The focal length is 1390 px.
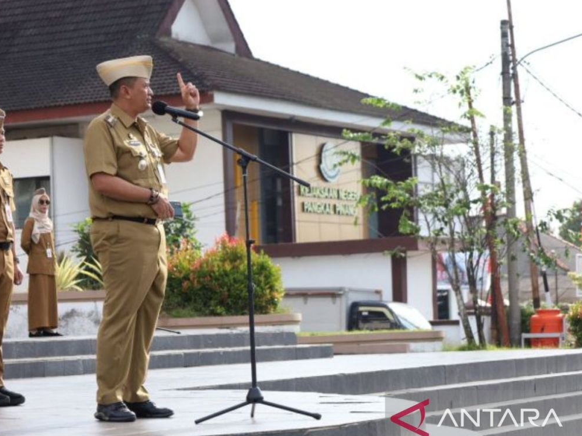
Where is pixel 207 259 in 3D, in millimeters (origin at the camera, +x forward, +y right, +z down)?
(21489, -1286, 641)

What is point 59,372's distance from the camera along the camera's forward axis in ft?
45.2

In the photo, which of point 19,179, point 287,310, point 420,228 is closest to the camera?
point 287,310

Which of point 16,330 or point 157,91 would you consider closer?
point 16,330

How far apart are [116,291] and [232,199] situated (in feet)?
79.2

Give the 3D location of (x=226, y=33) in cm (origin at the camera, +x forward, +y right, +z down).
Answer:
(3586, -166, -476)

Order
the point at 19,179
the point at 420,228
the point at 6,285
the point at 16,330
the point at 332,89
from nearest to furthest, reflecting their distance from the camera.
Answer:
the point at 6,285, the point at 16,330, the point at 420,228, the point at 19,179, the point at 332,89

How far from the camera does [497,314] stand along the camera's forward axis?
2940cm

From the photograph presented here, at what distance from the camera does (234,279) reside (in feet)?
69.4

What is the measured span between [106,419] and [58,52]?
2656cm

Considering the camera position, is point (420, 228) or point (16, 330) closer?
point (16, 330)

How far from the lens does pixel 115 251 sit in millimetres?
7733

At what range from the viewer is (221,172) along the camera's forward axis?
3197cm

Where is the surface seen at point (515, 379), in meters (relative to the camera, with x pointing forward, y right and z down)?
(14.40, 2.32, 1.67)

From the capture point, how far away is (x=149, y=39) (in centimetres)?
3275

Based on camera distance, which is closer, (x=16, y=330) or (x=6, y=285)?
(x=6, y=285)

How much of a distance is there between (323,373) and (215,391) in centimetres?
219

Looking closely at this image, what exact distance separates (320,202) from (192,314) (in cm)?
1556

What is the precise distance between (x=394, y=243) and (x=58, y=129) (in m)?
8.26

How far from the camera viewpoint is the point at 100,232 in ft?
25.5

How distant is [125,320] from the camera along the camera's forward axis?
25.3 ft

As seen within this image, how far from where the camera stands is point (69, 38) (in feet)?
111

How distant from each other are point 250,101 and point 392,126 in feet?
19.6
